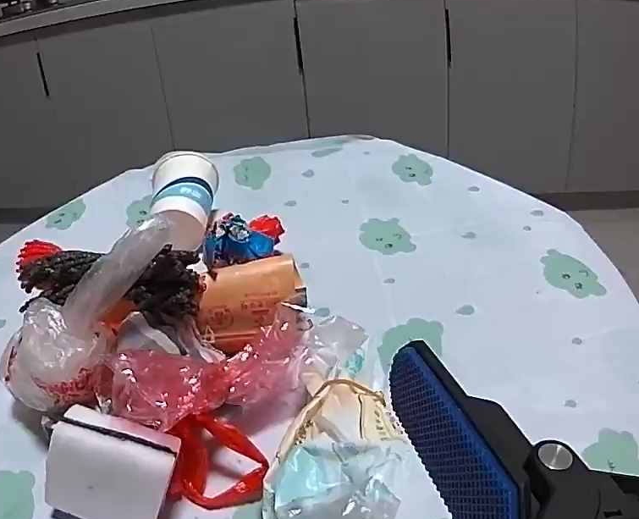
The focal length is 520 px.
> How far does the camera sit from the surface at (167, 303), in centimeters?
Maybe 28 cm.
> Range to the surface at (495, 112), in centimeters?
Close to 145 cm.
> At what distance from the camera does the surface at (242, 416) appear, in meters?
Roughly 0.30 m from the viewpoint.
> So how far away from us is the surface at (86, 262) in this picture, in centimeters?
About 29 cm from the camera.
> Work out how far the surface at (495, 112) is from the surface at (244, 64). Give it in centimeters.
Somewhere around 76 cm.
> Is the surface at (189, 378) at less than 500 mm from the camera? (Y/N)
Y
